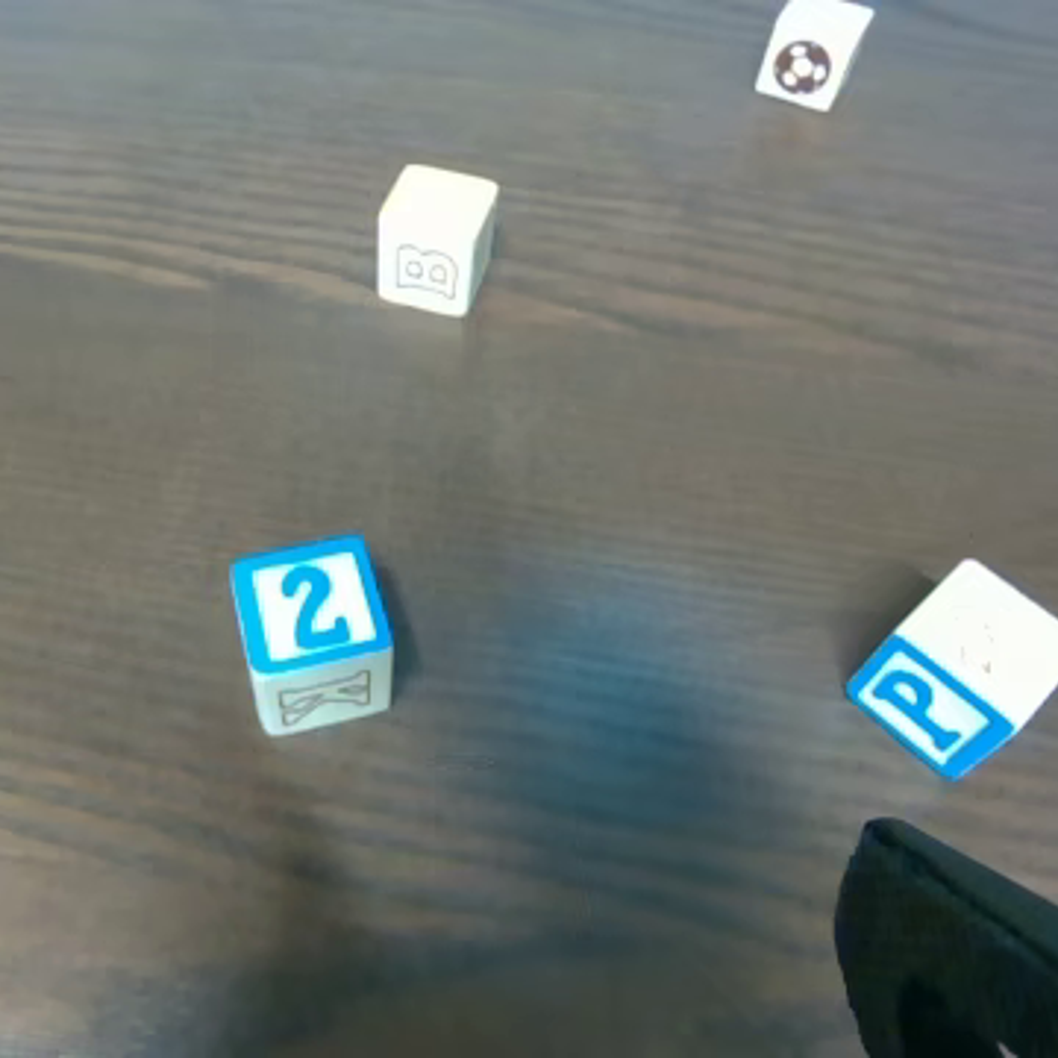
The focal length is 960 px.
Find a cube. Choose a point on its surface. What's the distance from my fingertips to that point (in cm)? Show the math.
Where the fingertips would meet: at (384, 869), depth ≈ 9.5 cm
Cube: at (980, 656), depth ≈ 20.0 cm
Forward = object depth − fingertip depth = 20.0 − 9.5 = 10.5 cm
Right of the fingertips ≈ 12.4 cm
Down from the fingertips ≈ -0.7 cm
Distance = √(forward² + right² + down²) = √(10.5² + 12.4² + (-0.7)²) = 16.3 cm
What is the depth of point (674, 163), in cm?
35.3
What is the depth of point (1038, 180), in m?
0.352
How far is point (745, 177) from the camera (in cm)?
34.9
